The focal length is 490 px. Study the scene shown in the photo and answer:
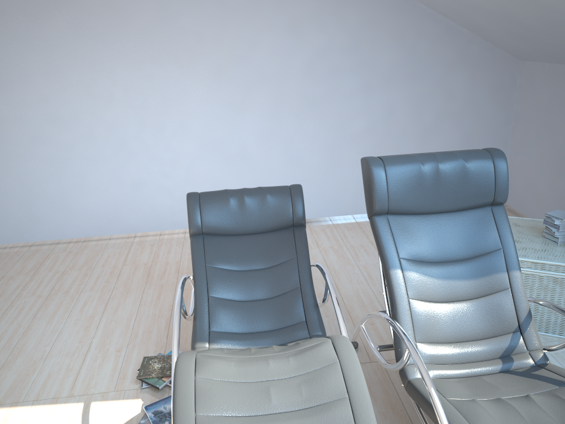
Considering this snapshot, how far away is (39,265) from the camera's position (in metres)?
4.39

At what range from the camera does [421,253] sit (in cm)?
244

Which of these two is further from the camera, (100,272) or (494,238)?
(100,272)

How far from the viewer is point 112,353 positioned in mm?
3115

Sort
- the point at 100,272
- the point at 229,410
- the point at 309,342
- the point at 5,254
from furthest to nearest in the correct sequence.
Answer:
1. the point at 5,254
2. the point at 100,272
3. the point at 309,342
4. the point at 229,410

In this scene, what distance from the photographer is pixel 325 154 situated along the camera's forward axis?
15.9 ft

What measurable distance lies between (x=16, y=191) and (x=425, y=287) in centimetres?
394

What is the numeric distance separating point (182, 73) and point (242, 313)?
260 centimetres

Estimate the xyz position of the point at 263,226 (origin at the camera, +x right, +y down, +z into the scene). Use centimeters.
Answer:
(-12, 9, 303)

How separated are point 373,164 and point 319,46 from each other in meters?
2.41

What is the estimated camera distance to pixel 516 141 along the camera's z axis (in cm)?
493

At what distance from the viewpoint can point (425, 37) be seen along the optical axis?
15.0 ft

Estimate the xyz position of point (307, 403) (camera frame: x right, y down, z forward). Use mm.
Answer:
(86, 655, 1677)

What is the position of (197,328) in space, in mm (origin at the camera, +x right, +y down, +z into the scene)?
(-448, 614, 2588)

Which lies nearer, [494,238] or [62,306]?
[494,238]

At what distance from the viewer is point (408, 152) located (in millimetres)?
4941

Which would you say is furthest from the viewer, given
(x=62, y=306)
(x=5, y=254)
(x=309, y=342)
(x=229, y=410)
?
(x=5, y=254)

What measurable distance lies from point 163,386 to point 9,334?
1.37m

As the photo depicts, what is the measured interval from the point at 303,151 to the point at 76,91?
2.15m

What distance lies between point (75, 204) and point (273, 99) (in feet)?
7.07

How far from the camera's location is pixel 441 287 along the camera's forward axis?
2.40 m

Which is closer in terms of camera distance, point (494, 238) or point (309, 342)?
point (309, 342)

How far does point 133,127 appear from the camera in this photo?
4.54 metres
